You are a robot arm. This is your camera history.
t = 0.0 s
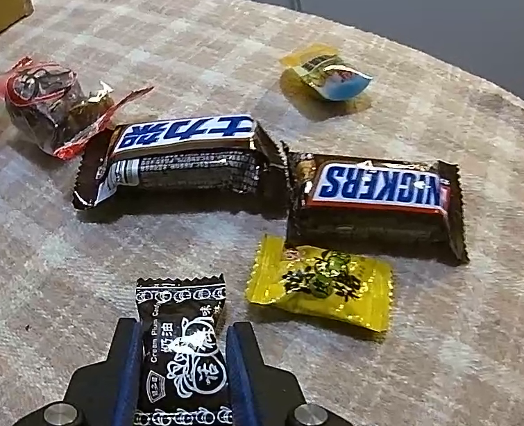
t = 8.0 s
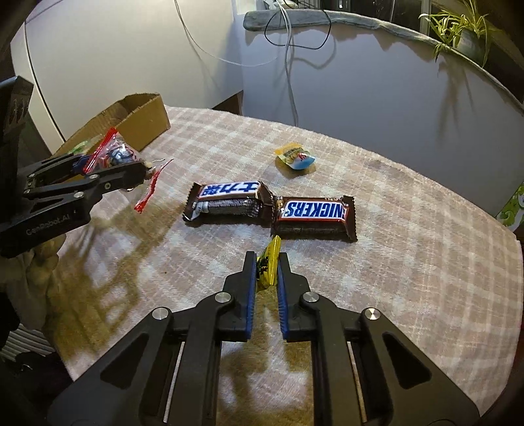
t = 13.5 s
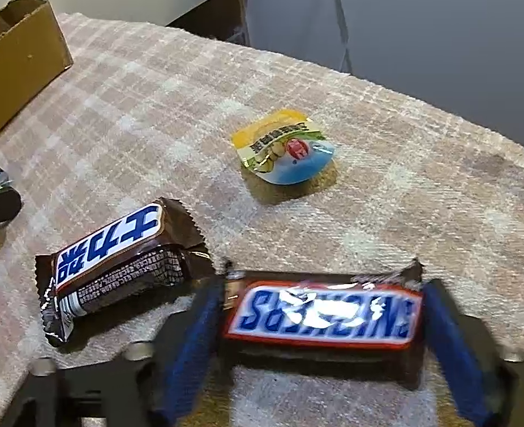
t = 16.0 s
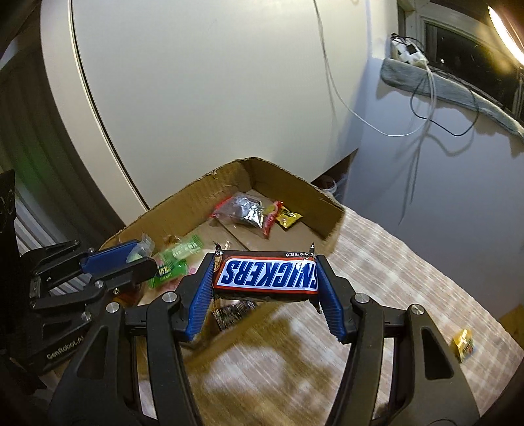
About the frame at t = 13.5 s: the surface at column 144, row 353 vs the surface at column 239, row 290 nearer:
The surface at column 144, row 353
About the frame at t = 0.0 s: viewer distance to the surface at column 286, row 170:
16cm
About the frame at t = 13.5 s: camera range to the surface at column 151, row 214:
13cm
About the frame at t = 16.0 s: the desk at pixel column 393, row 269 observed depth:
20cm
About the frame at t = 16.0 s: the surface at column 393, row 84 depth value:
39cm
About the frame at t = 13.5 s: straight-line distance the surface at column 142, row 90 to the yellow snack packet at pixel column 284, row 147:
12cm
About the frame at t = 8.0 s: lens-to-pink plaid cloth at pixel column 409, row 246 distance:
15cm
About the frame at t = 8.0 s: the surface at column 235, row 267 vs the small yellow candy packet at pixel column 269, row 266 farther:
The surface at column 235, row 267
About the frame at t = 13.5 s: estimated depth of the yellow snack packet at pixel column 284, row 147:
14cm
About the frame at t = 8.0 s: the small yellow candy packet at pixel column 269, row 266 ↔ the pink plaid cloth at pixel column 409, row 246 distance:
14cm
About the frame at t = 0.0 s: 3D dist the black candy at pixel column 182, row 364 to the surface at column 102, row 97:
12cm
